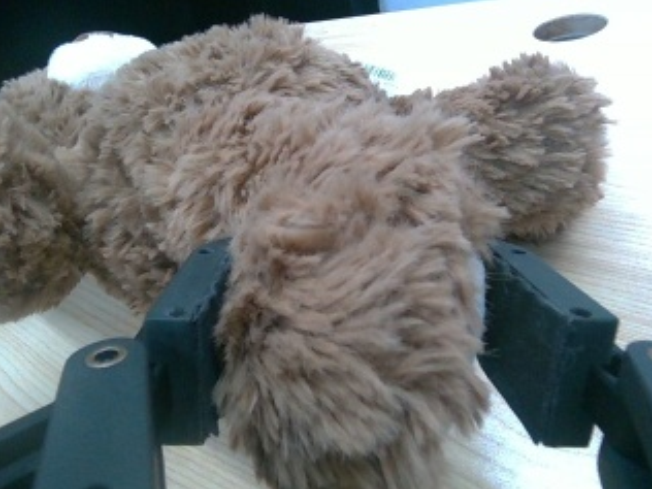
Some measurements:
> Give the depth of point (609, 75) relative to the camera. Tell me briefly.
The picture puts point (609, 75) at a depth of 11.0 in.
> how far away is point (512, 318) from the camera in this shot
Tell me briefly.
The camera is separated from point (512, 318) by 3.3 in.
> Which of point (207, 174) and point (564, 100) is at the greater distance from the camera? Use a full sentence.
Between point (564, 100) and point (207, 174), the one that lies farther from the camera is point (564, 100).
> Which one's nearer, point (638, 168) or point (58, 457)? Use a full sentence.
Comparing point (638, 168) with point (58, 457), the nearer to the camera is point (58, 457).
